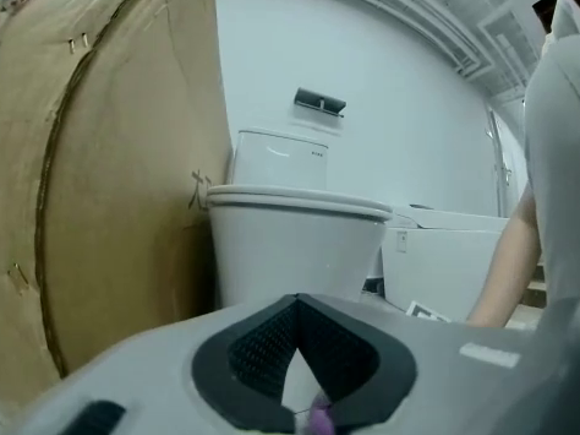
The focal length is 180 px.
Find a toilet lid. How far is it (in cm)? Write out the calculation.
Pixel: (220, 195)
Endpoints: (208, 192), (390, 209)
Size in the image = √((390 - 208)² + (209 - 192)²) = 183 px
True size ≈ 26.7 cm
Distance = focal length × true size / size in the image = 180 × 26.7 / 183 = 26.3 cm
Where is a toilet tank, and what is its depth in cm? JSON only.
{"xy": [267, 158], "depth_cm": 67.6}
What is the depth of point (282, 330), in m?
0.09
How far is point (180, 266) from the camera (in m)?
0.25
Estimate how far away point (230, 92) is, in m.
0.91
